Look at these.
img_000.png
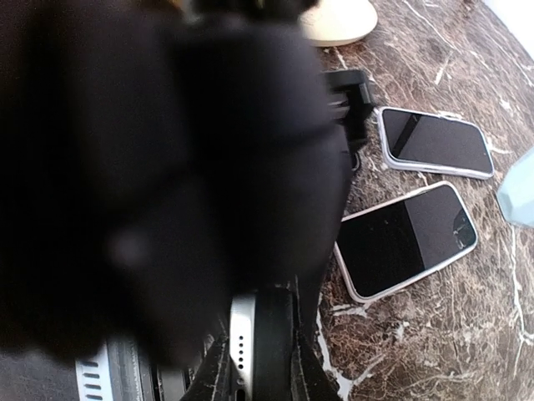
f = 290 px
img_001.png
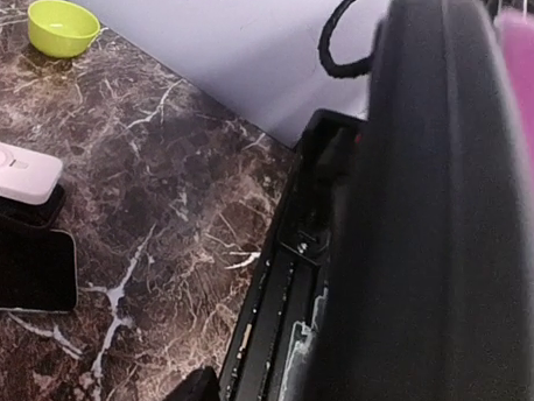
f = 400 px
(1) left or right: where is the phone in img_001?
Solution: left
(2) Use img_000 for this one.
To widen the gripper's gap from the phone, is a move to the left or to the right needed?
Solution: left
